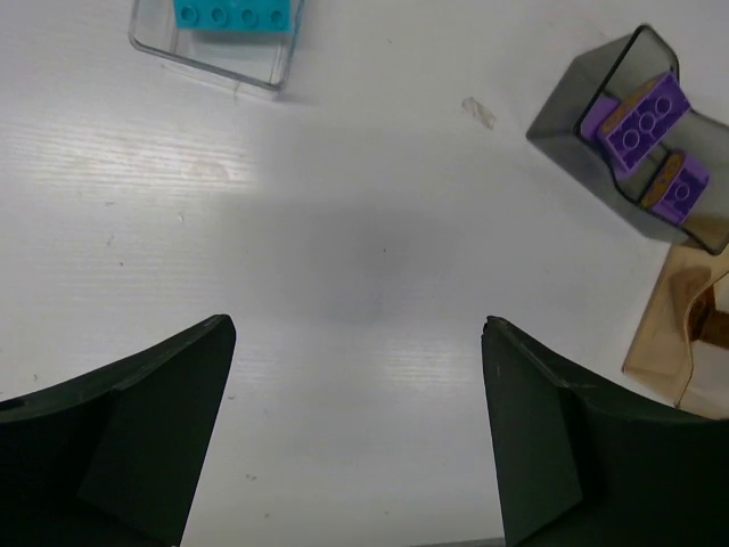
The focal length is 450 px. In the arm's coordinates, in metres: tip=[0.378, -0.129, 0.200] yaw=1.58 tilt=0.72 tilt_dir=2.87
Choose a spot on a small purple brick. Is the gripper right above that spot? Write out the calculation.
Small purple brick: pixel (652, 111)
Where the gripper would land: (299, 252)
Error right in the picture ≈ 0.235 m
Error up in the picture ≈ 0.098 m
Picture right, in the arm's axes = (cos(yaw), sin(yaw)) = (cos(1.58), sin(1.58)) = (-0.009, 1.000)
Picture up, in the arm's axes = (-sin(yaw), cos(yaw)) = (-1.000, -0.009)
Move = error right × picture right + error up × picture up = 0.235 × (-0.009, 1.000) + 0.098 × (-1.000, -0.009) = (-0.100, 0.234) m
Target = tip + move = (0.378, -0.129) + (-0.100, 0.234) = (0.278, 0.105) m
Length of the move = √((-0.100)² + 0.234²) = 0.254 m
Lined up (within 0.02 m)? 0.254 ≥ 0.02, so no
